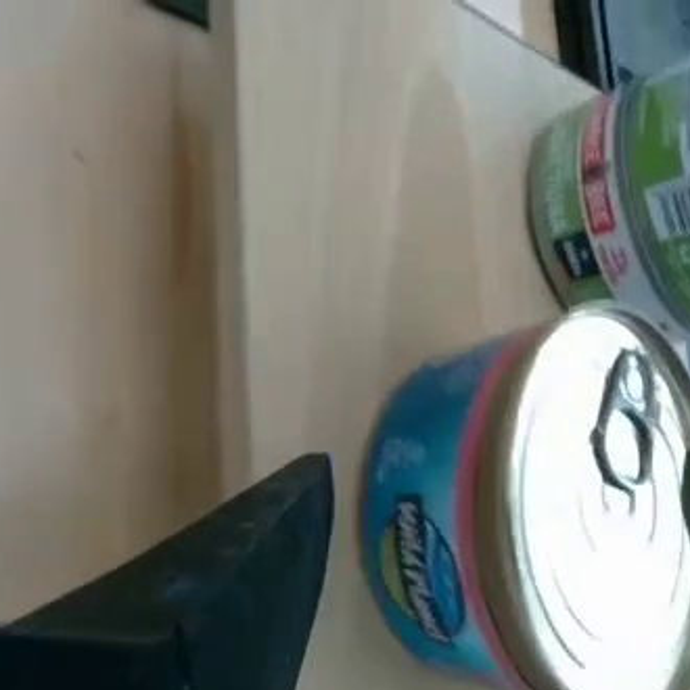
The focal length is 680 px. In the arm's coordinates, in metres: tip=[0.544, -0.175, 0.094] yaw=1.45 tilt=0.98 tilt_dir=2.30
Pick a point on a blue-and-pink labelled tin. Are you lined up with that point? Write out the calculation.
Blue-and-pink labelled tin: at (540, 513)
Where the gripper would land if it went straight down: (224, 526)
Offset right in the image ≈ 0.014 m
Offset up in the image ≈ -0.002 m
Image right, in the arm's axes = (cos(yaw), sin(yaw)) = (cos(1.45), sin(1.45)) = (0.121, 0.993)
Image up, in the arm's axes = (-sin(yaw), cos(yaw)) = (-0.993, 0.121)
Move = offset right × image right + offset up × image up = 0.014 × (0.121, 0.993) + (-0.002) × (-0.993, 0.121) = (0.004, 0.014) m
Goal = tip + move = (0.544, -0.175) + (0.004, 0.014) = (0.548, -0.161) m
Distance to move = √(0.004² + 0.014²) = 0.015 m
Lined up (within 0.02 m)? 0.015 < 0.02, so yes
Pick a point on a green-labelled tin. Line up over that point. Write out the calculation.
Green-labelled tin: at (684, 178)
Where the gripper would land if it went straight down: (224, 526)
Offset right in the image ≈ 0.062 m
Offset up in the image ≈ 0.082 m
Image right, in the arm's axes = (cos(yaw), sin(yaw)) = (cos(1.45), sin(1.45)) = (0.121, 0.993)
Image up, in the arm's axes = (-sin(yaw), cos(yaw)) = (-0.993, 0.121)
Move = offset right × image right + offset up × image up = 0.062 × (0.121, 0.993) + 0.082 × (-0.993, 0.121) = (-0.074, 0.071) m
Goal = tip + move = (0.544, -0.175) + (-0.074, 0.071) = (0.470, -0.104) m
Distance to move = √((-0.074)² + 0.071²) = 0.103 m
Lined up before moving (within 0.02 m)? 0.103 ≥ 0.02, so no
